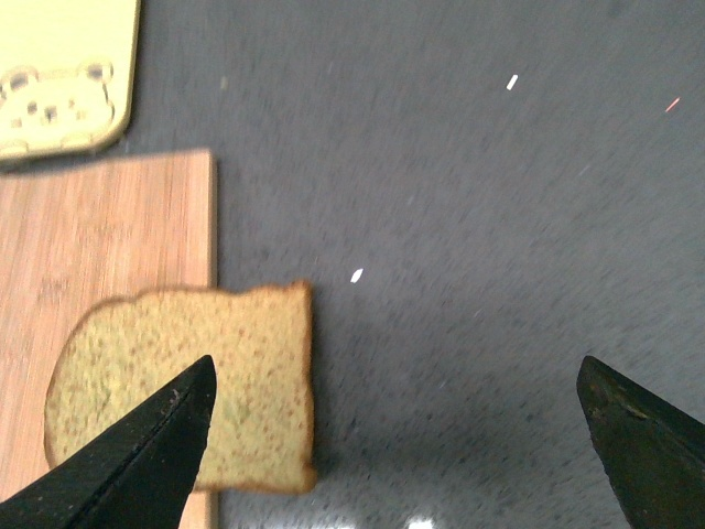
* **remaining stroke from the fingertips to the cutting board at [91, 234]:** 18.9 cm.
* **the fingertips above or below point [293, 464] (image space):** Above.
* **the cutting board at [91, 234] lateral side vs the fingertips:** Left.
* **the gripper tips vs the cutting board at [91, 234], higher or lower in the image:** Lower.
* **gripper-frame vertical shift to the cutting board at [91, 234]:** Down 5.6 cm.
